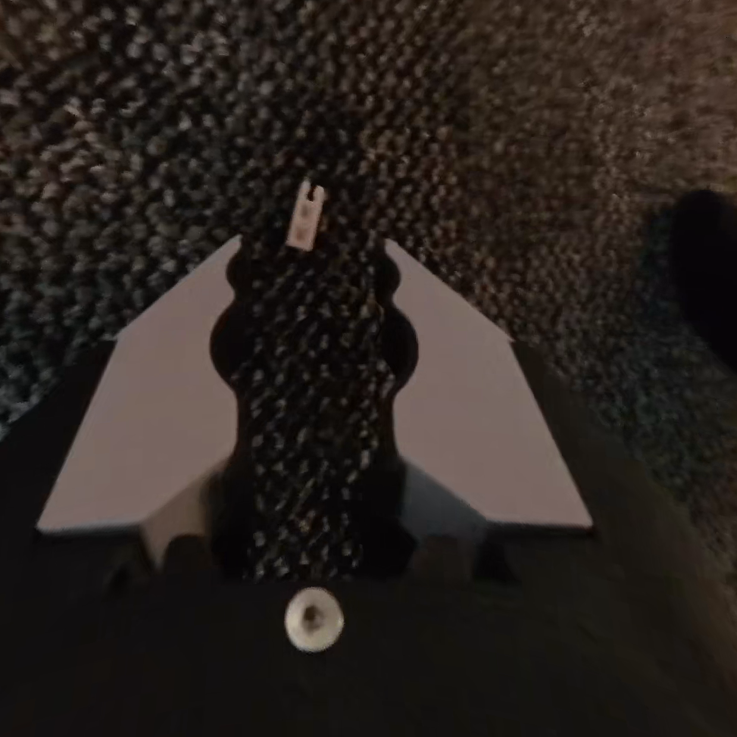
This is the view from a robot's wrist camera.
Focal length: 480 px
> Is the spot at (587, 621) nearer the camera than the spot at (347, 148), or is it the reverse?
spot at (587, 621)
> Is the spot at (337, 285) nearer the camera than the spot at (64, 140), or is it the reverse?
spot at (64, 140)
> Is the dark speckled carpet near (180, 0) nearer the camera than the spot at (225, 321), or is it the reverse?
spot at (225, 321)
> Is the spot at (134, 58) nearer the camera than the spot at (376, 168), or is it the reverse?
spot at (134, 58)
